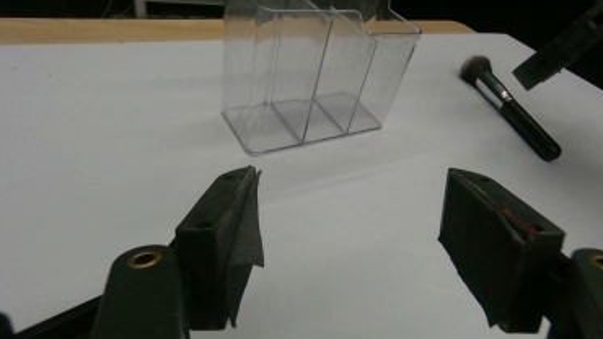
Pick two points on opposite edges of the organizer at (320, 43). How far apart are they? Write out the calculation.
True size: about 13.3 cm
Edges: (224, 68), (406, 68)
Apparent size = 406 - 224 = 182 px
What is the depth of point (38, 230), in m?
0.171
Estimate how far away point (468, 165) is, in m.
0.297
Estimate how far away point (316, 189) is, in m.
0.237
